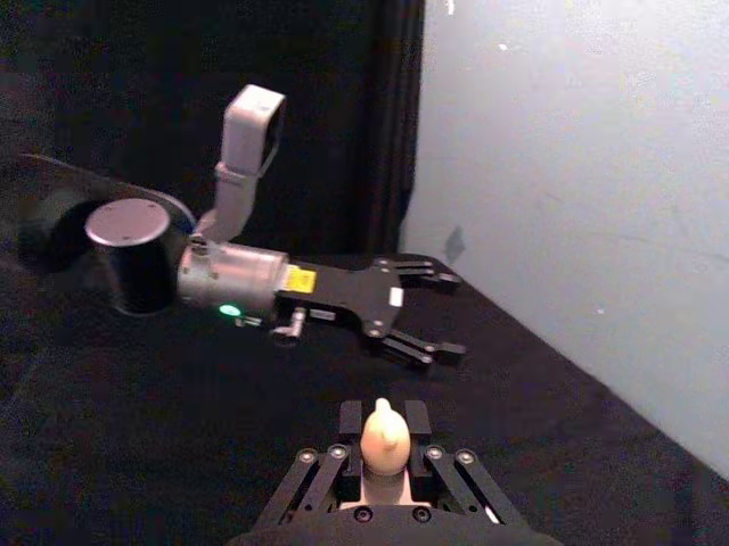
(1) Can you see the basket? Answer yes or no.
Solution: No
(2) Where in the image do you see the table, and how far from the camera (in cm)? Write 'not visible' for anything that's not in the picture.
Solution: [437, 314], 64.4 cm
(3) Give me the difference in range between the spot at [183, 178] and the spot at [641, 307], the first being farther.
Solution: About 38.4 cm.
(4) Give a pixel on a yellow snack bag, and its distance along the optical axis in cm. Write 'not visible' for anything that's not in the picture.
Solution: not visible
